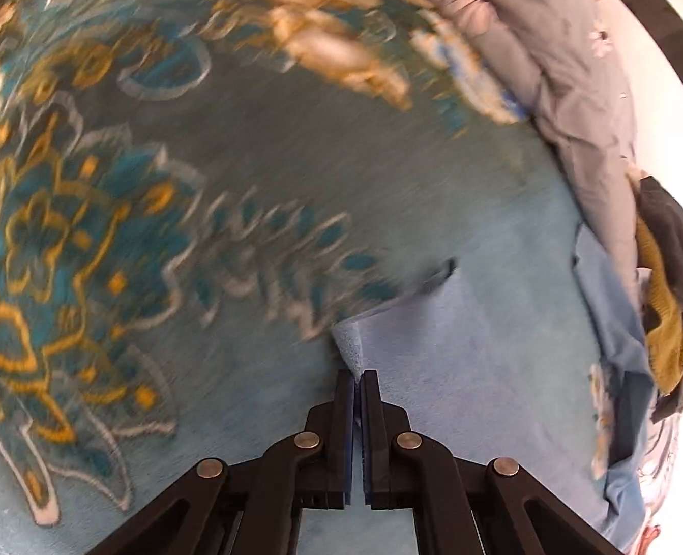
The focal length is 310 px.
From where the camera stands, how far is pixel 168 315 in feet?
0.330

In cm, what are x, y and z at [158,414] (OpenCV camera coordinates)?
(-6.5, 4.7, 8.9)

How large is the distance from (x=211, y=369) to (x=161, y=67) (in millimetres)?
160

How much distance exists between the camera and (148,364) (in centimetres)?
9.2

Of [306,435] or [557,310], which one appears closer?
[306,435]

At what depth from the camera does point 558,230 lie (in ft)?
0.880

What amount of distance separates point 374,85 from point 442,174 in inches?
3.22

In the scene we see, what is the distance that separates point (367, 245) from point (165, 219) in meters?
0.092

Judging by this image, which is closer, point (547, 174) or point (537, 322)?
point (537, 322)

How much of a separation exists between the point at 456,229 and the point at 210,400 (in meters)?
0.164

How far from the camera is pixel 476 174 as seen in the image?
0.708 ft

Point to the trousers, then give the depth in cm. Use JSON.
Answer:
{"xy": [474, 370], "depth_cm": 16.0}

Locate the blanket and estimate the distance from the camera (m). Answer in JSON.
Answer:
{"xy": [144, 192], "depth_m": 0.106}

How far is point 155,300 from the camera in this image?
3.92 inches

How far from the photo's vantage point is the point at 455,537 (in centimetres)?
4.1

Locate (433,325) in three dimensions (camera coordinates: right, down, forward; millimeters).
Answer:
(47, 24, 154)

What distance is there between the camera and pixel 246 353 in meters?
0.111

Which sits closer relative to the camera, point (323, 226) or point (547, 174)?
point (323, 226)

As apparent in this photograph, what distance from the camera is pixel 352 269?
142 mm
